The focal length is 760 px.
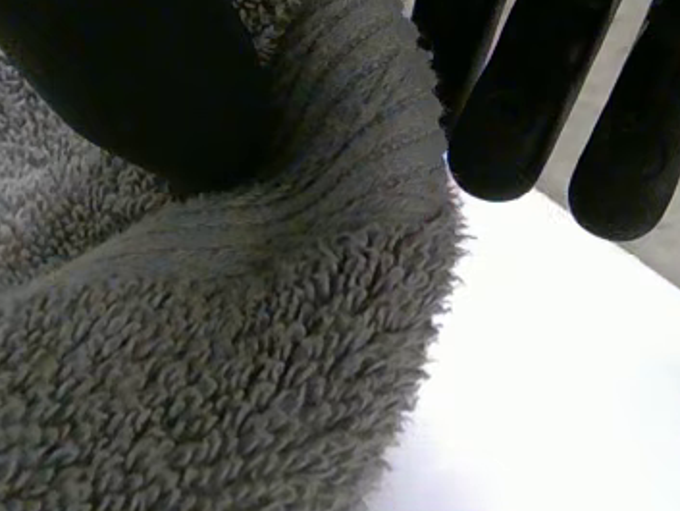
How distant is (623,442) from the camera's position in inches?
13.83

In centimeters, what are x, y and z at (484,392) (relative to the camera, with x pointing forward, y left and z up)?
(33.2, -6.3, -6.0)

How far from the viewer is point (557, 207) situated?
0.658m

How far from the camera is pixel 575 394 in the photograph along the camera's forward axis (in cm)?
37.1

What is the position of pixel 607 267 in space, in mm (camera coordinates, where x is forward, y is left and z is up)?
(574, -206, -9)

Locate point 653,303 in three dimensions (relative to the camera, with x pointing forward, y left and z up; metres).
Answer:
(0.556, -0.235, -0.036)

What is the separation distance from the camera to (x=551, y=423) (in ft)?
1.105

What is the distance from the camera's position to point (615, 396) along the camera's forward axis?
390 mm

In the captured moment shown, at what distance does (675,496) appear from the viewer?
334 mm

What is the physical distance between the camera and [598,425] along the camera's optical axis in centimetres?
35.5

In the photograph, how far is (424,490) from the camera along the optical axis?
26.3 centimetres

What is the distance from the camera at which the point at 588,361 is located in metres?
0.409
